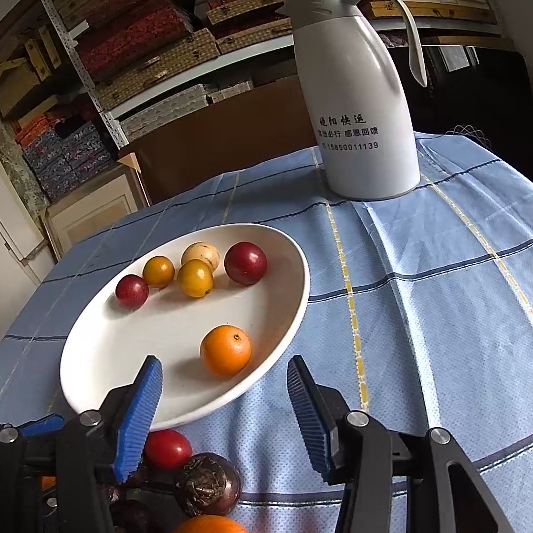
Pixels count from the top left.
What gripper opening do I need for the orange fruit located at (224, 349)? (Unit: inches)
about 1.4in
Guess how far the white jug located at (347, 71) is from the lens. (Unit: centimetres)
about 24.1cm
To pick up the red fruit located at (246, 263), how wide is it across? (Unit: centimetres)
about 4.0cm
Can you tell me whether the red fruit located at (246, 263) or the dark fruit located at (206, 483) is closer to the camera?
the dark fruit
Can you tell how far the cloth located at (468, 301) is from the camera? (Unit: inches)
about 6.7in
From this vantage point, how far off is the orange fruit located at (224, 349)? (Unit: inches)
about 7.7in
